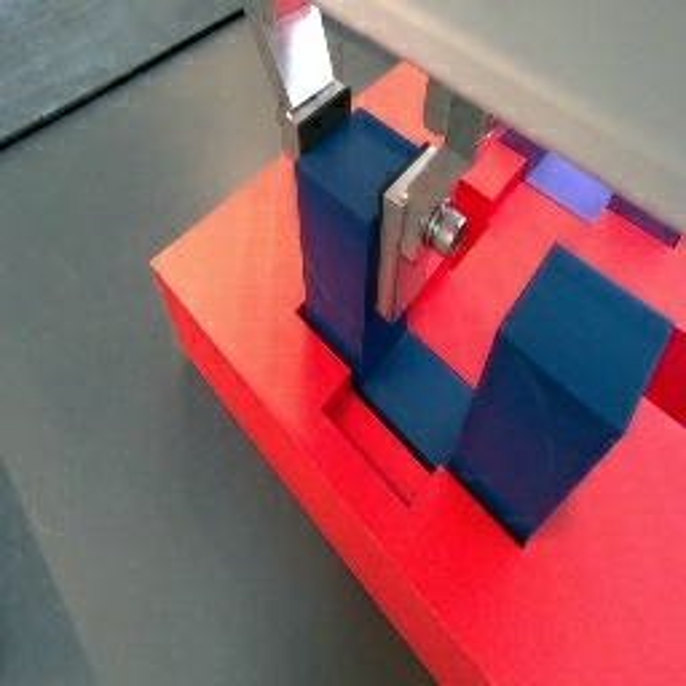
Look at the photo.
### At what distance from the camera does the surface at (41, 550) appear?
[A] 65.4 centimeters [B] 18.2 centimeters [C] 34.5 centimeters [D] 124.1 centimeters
B

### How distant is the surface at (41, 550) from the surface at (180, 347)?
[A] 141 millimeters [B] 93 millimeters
B

